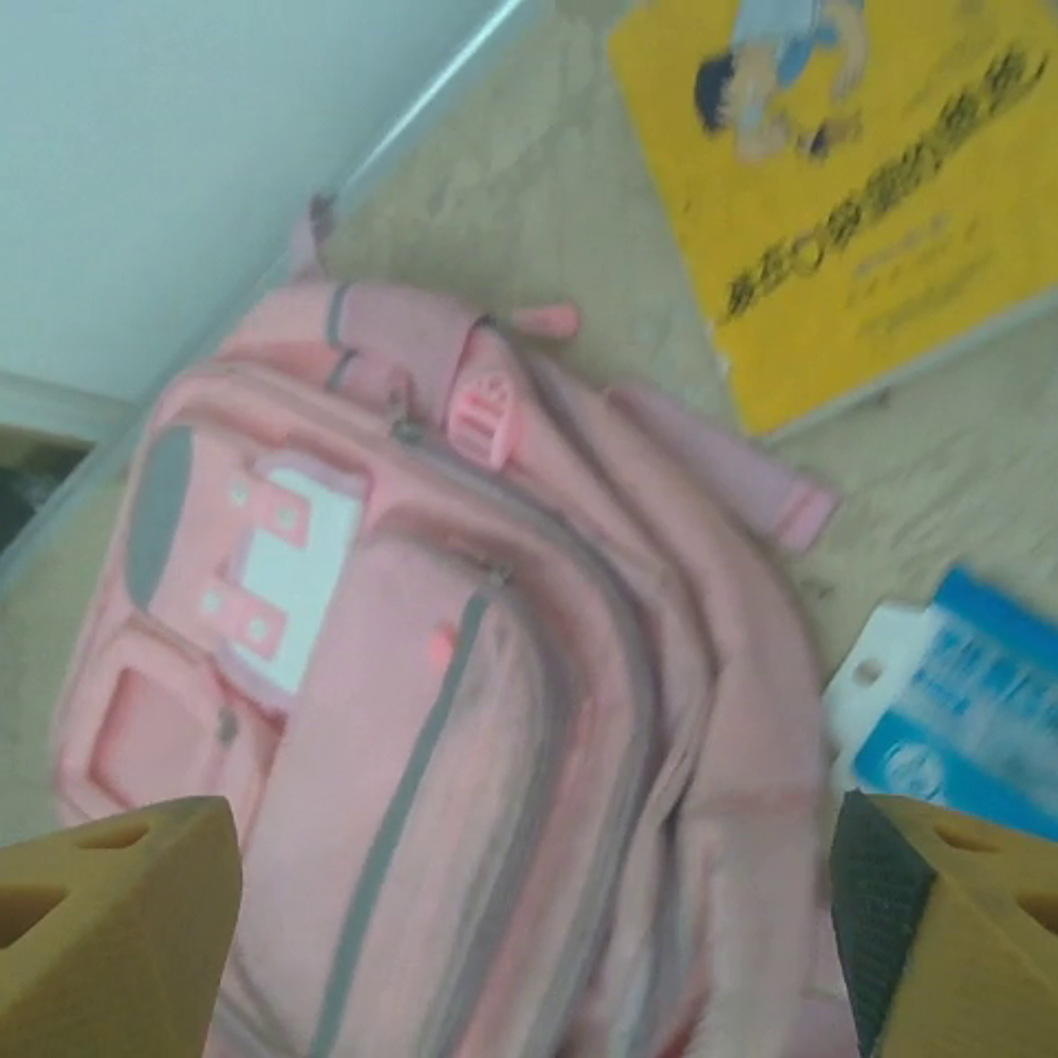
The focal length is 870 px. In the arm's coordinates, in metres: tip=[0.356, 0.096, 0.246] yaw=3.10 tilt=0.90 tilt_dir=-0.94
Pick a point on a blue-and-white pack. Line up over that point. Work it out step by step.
Blue-and-white pack: pixel (975, 710)
Going straight down, the gripper lands at: (995, 742)
Gap right in the picture ~ -0.005 m
Gap up in the picture ~ 0.010 m
Picture right, in the arm's axes = (cos(yaw), sin(yaw)) = (cos(3.10), sin(3.10)) = (-0.999, 0.042)
Picture up, in the arm's axes = (-sin(yaw), cos(yaw)) = (-0.042, -0.999)
Move = gap right * picture right + gap up * picture up = -0.005 * (-0.999, 0.042) + 0.010 * (-0.042, -0.999) = (0.005, -0.010) m
Target = tip + move = (0.356, 0.096) + (0.005, -0.010) = (0.361, 0.086) m
Distance to move = sqrt(0.005**2 + (-0.010)**2) = 0.011 m
Lined up to begin with (within 0.02 m)? 0.011 < 0.02, so yes
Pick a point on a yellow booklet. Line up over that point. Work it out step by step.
Yellow booklet: pixel (893, 177)
Going straight down, the gripper lands at: (995, 742)
Gap right in the picture ~ -0.012 m
Gap up in the picture ~ 0.193 m
Picture right, in the arm's axes = (cos(yaw), sin(yaw)) = (cos(3.10), sin(3.10)) = (-0.999, 0.042)
Picture up, in the arm's axes = (-sin(yaw), cos(yaw)) = (-0.042, -0.999)
Move = gap right * picture right + gap up * picture up = -0.012 * (-0.999, 0.042) + 0.193 * (-0.042, -0.999) = (0.004, -0.193) m
Target = tip + move = (0.356, 0.096) + (0.004, -0.193) = (0.360, -0.097) m
Distance to move = sqrt(0.004**2 + (-0.193)**2) = 0.193 m
Lined up to begin with (within 0.02 m)? 0.193 >= 0.02, so no
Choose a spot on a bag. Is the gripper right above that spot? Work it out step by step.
Bag: pixel (422, 607)
Going straight down, the gripper lands at: (995, 742)
Gap right in the picture ~ -0.192 m
Gap up in the picture ~ 0.049 m
Picture right, in the arm's axes = (cos(yaw), sin(yaw)) = (cos(3.10), sin(3.10)) = (-0.999, 0.042)
Picture up, in the arm's axes = (-sin(yaw), cos(yaw)) = (-0.042, -0.999)
Move = gap right * picture right + gap up * picture up = -0.192 * (-0.999, 0.042) + 0.049 * (-0.042, -0.999) = (0.190, -0.057) m
Target = tip + move = (0.356, 0.096) + (0.190, -0.057) = (0.546, 0.039) m
Distance to move = sqrt(0.190**2 + (-0.057)**2) = 0.198 m
Lined up (within 0.02 m)? 0.198 >= 0.02, so no
